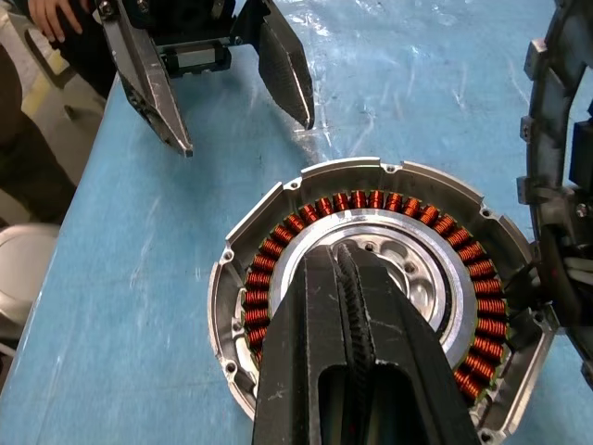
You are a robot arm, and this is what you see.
Checking the spot at pixel (x=382, y=329) against the spot at pixel (x=109, y=322), the one with less depth is the spot at pixel (x=382, y=329).
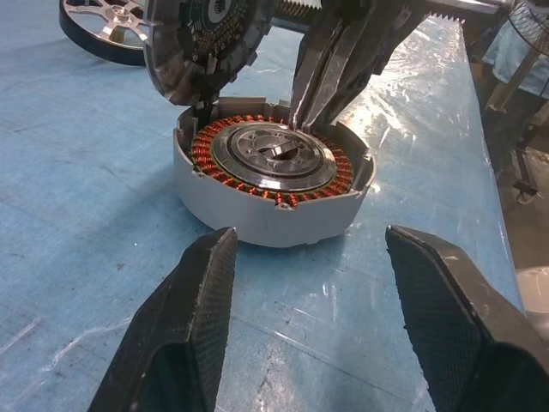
Checking the spot at pixel (x=262, y=329) against the spot at pixel (x=99, y=202), the one with less depth is the spot at pixel (x=262, y=329).
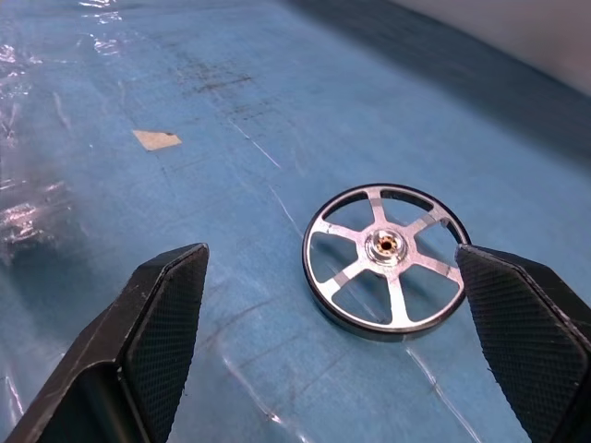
Checking the spot at pixel (x=327, y=428) against the spot at pixel (x=172, y=386), the one with less depth is the spot at pixel (x=172, y=386).
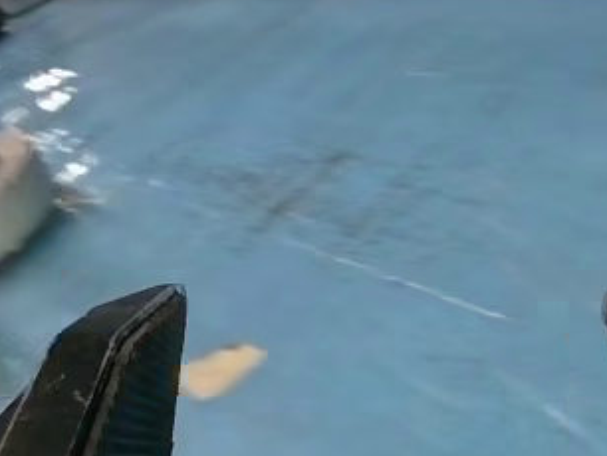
Checking the spot at pixel (x=435, y=300) against the spot at pixel (x=270, y=84), the one with less depth is the spot at pixel (x=435, y=300).
